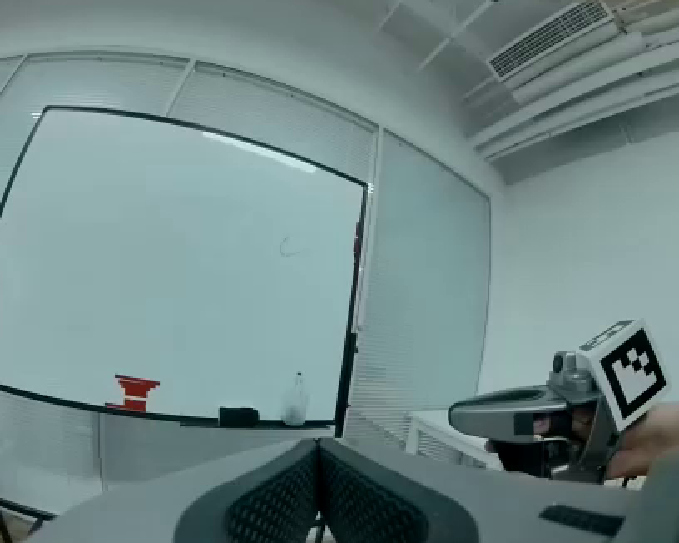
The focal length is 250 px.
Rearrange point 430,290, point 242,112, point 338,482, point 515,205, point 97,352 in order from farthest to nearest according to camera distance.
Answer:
point 515,205
point 430,290
point 242,112
point 97,352
point 338,482

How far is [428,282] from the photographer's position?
152.5cm

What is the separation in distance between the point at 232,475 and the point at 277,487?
0.051 ft

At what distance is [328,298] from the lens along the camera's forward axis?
848 millimetres

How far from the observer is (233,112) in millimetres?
1115

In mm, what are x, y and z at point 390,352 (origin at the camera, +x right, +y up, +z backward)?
(285, -434, -1321)

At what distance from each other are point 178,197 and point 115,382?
0.563m

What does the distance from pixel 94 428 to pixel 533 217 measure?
289.2cm

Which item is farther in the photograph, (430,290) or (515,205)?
(515,205)

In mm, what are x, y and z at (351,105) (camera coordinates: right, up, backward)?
(92, 1007, -1450)

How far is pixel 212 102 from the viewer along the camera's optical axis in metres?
1.067

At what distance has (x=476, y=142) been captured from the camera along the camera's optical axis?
1961 millimetres

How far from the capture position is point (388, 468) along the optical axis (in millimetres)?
70

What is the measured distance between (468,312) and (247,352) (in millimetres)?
1561

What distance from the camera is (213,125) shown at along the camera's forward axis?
1060 mm

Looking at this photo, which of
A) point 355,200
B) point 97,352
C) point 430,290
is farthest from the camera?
point 430,290

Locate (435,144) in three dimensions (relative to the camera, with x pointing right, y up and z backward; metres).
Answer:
(0.690, 0.929, -1.752)

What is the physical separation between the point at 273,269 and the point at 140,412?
587mm

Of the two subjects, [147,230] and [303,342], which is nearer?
[147,230]

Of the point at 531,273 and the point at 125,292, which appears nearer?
the point at 125,292

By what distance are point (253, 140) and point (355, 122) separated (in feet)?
2.880

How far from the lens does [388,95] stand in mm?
1627

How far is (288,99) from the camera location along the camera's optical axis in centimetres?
127.0
